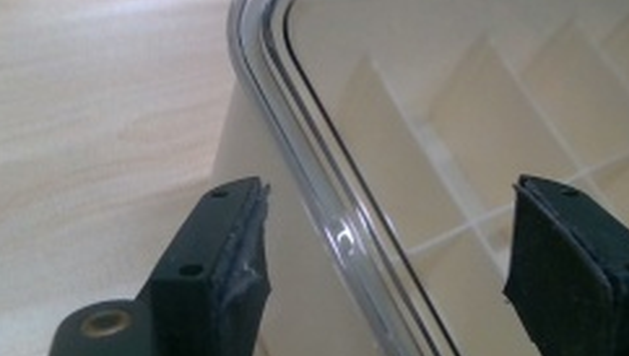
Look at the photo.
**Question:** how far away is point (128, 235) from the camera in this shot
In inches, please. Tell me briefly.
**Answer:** The camera sees point (128, 235) at a depth of 7.0 in.

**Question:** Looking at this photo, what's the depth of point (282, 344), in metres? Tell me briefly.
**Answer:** Point (282, 344) is at a depth of 0.152 m.

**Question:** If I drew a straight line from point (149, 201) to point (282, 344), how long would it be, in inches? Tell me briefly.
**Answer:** The real-world distance between point (149, 201) and point (282, 344) is approximately 2.6 in.

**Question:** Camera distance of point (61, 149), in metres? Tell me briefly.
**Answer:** The camera sees point (61, 149) at a depth of 0.183 m.

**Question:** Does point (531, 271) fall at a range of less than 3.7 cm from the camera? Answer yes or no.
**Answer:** No

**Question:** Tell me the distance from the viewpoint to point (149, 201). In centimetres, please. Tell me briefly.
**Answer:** Seen from the camera, point (149, 201) lies at a depth of 18.5 cm.

